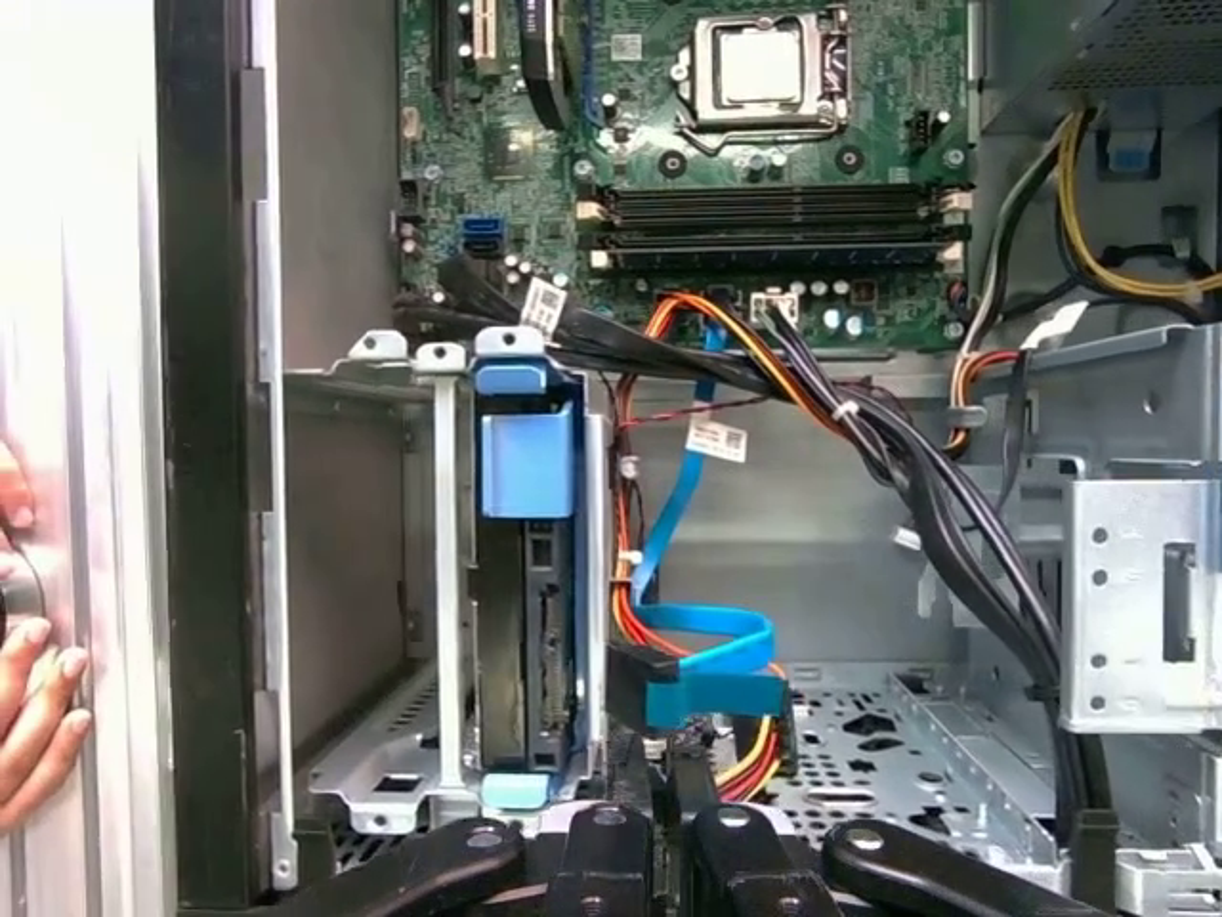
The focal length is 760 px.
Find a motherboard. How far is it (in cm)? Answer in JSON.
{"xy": [753, 153], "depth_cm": 32.1}
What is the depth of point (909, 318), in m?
0.321
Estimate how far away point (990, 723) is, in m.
0.294
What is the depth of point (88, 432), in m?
0.366
